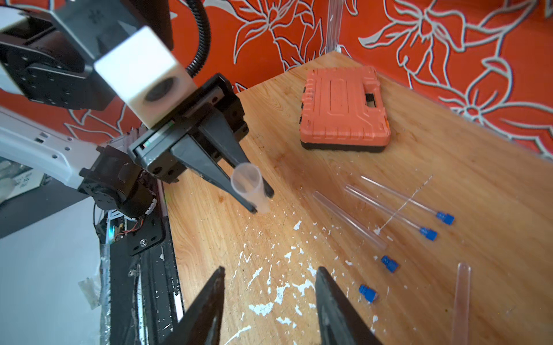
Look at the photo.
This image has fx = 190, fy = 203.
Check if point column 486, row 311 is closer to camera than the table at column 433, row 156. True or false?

true

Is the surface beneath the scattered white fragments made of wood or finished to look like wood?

Yes, the surface has a wooden appearance.

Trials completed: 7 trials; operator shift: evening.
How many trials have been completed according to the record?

According to the record, 7 trials have been completed.

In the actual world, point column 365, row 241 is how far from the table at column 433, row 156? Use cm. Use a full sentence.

The distance from point column 365, row 241 to the table at column 433, row 156 is 25.2 centimeters.

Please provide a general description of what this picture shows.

The picture shows a robotic arm with a gripper over a wooden table that holds an orange case, several thin tubes with blue caps and scattered white fragments, with a red floral-patterned backdrop behind it.

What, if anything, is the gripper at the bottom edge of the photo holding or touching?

The gripper at the bottom edge does not appear to be holding anything.

